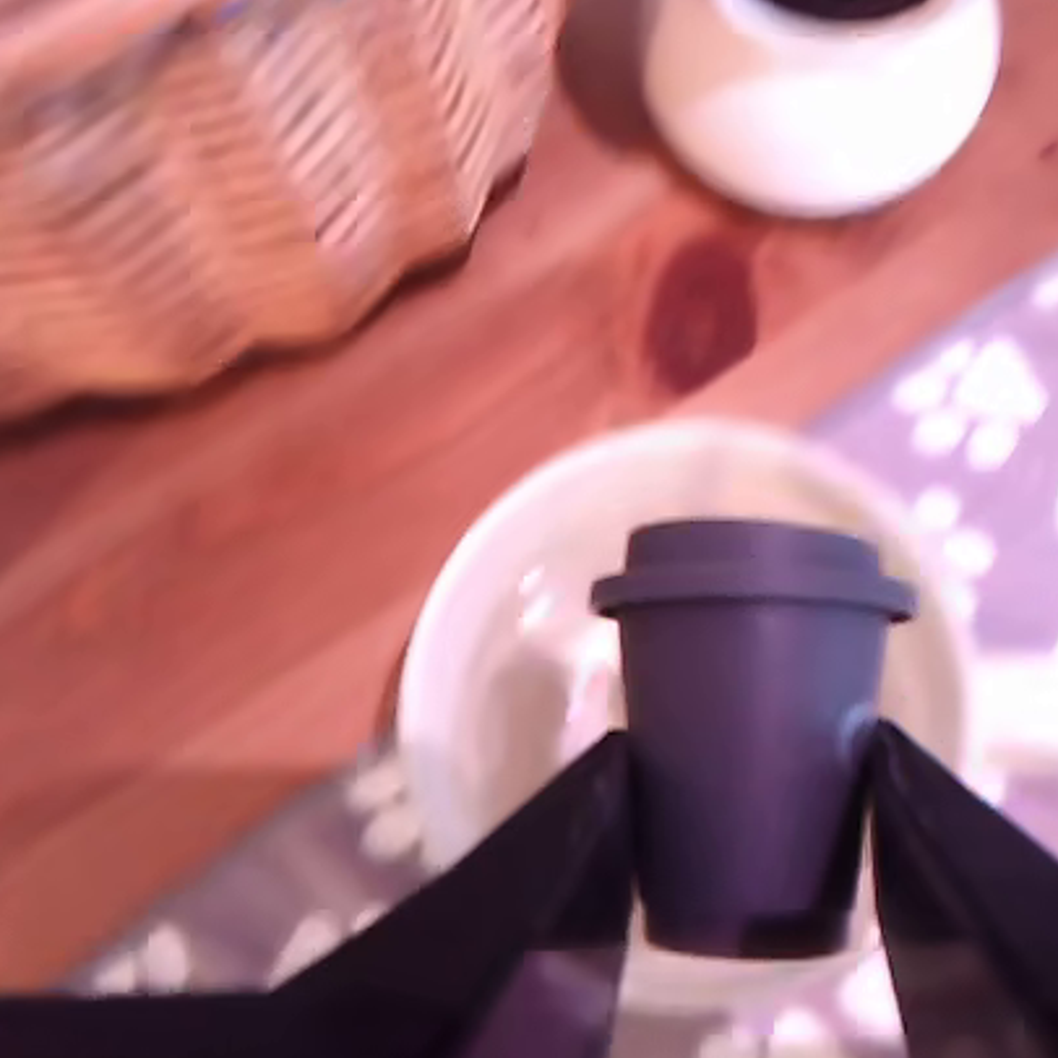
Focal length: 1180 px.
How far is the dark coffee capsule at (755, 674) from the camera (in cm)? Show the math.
True size ≈ 4.1 cm
Opposite edges: (755, 519), (755, 960)
Apparent size = 960 − 519 = 441 px
Distance from the camera = focal length × true size ÷ apparent size = 1180 × 4.1 ÷ 441 = 11.0 cm
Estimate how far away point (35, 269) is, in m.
0.20
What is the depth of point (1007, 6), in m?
0.31
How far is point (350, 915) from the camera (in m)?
0.23
